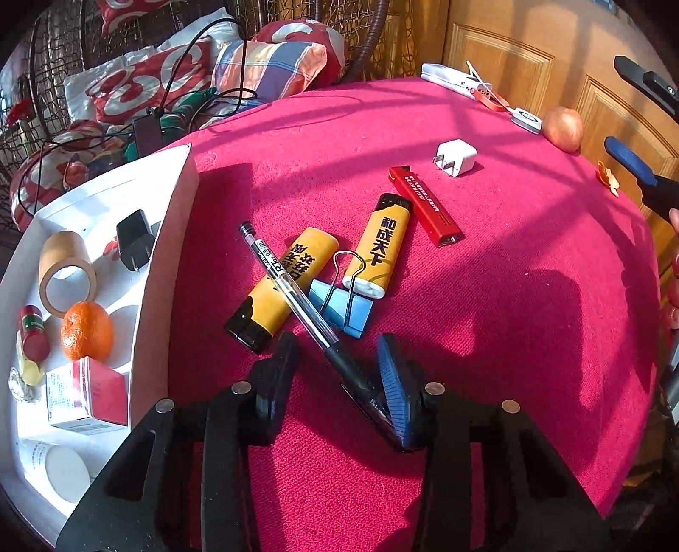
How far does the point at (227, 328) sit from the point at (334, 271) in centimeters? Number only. 6.6
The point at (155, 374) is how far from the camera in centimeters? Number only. 9.6
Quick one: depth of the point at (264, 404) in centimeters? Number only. 7.1
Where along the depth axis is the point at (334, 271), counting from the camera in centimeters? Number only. 14.6
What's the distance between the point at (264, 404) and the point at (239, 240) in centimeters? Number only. 11.8
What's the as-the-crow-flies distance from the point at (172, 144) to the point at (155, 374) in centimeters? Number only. 30.6
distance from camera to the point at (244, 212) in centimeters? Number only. 17.8
